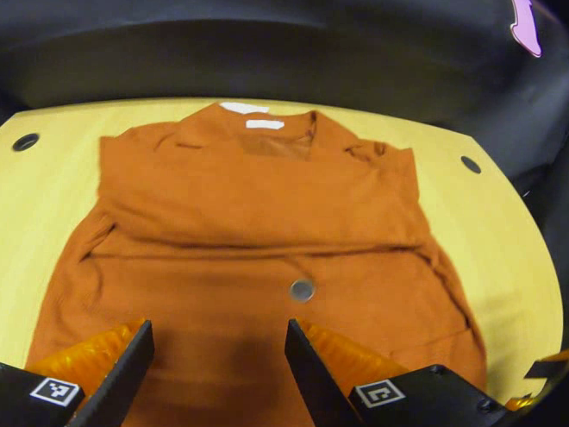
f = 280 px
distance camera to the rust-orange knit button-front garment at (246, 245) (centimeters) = 20.6
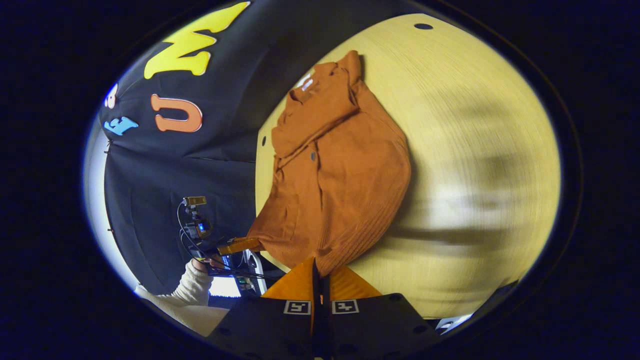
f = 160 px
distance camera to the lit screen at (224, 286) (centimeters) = 88.6
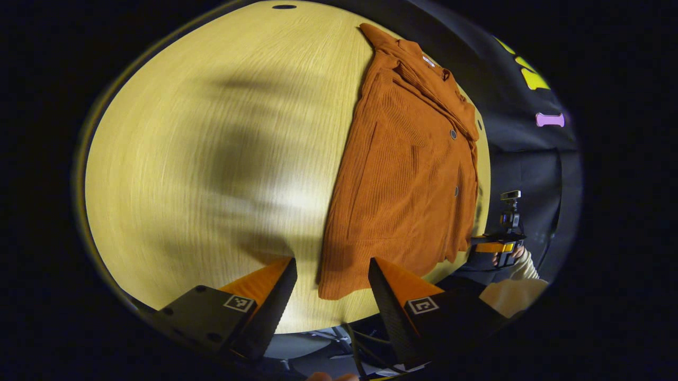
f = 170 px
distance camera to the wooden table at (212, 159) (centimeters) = 10.0
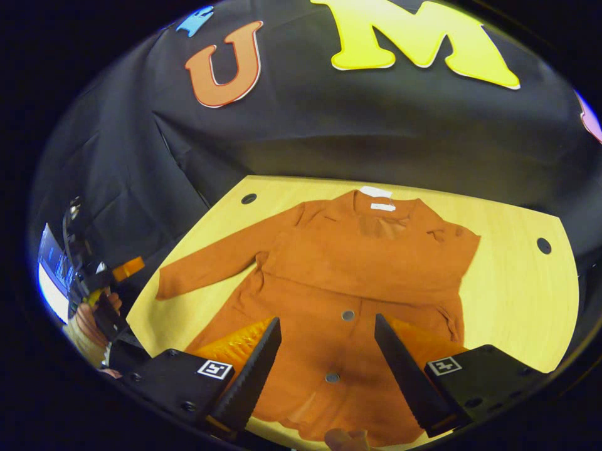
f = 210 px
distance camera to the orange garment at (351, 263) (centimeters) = 34.1
